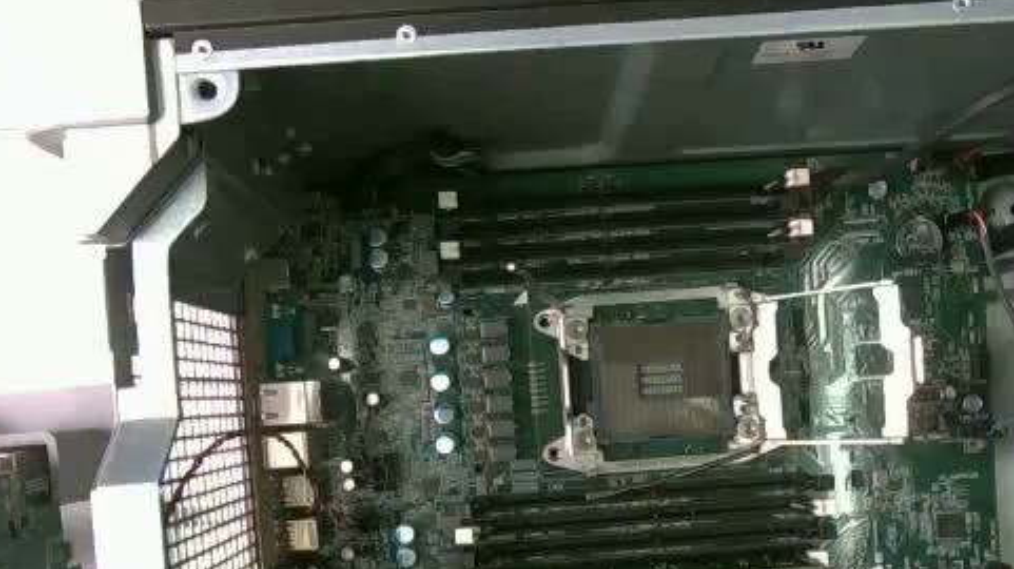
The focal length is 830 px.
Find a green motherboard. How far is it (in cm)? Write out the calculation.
Pixel: (677, 399)
Opposite edges: (280, 498), (992, 461)
Size in pixels = √((992 − 280)² + (498 − 461)²) = 713 px
True size ≈ 29.9 cm
Distance from the camera = focal length × true size ÷ size in pixels = 830 × 29.9 ÷ 713 = 34.8 cm
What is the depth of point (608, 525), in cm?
35.0
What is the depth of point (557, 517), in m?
0.35
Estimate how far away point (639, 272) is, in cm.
35.0
